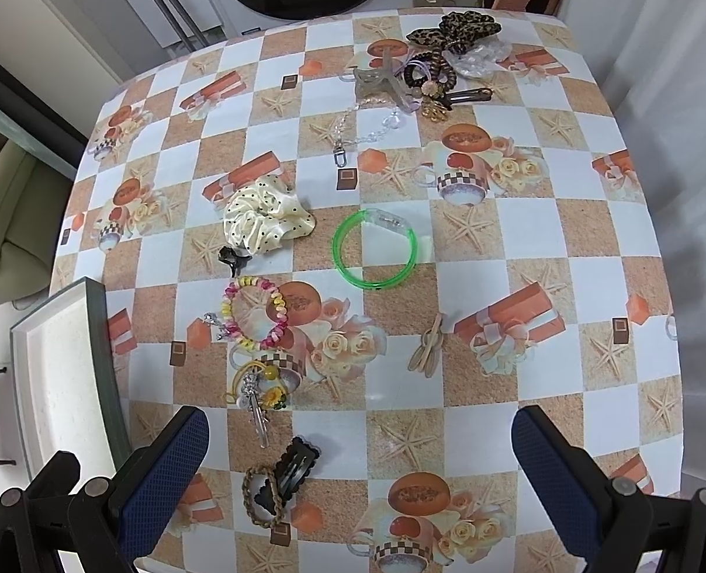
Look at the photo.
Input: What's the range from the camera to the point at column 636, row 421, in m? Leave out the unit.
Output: 0.248
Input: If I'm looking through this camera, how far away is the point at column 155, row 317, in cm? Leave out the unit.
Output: 35.3
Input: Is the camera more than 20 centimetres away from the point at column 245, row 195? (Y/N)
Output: Y
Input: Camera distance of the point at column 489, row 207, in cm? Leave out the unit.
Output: 32.7
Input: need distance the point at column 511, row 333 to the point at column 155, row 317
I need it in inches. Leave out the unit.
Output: 14.3
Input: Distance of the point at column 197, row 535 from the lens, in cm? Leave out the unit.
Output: 28.2
